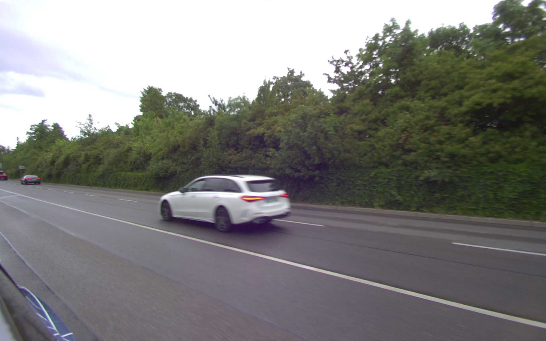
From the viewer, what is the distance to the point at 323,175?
41.1 feet

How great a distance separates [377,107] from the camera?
520 inches

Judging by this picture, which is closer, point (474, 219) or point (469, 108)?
point (474, 219)

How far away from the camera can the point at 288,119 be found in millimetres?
15513

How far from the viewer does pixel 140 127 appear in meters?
31.8

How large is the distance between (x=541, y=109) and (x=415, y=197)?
4.64 m

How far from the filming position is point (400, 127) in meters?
10.6

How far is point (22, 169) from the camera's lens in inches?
2497

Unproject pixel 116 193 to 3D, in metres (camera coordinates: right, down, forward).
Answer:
(-11.95, 1.86, 22.26)

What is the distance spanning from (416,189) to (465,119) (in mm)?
2847

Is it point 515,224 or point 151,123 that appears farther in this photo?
point 151,123

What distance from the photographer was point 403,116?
1082cm

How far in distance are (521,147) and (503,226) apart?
251cm

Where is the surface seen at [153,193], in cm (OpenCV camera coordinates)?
(-867, 173, 2133)

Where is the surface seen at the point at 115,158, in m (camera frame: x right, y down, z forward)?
(-15.46, -1.03, 28.51)

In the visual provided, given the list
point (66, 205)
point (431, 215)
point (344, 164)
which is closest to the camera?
point (431, 215)

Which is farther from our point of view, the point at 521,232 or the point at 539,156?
the point at 539,156

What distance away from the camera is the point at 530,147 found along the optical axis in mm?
8494

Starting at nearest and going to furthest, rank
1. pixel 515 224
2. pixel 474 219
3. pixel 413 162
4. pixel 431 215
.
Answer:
1. pixel 515 224
2. pixel 474 219
3. pixel 431 215
4. pixel 413 162

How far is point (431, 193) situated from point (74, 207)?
15267 mm

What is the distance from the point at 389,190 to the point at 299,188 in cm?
545

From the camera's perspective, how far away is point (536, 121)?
10.6 meters

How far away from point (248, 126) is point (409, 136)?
986cm
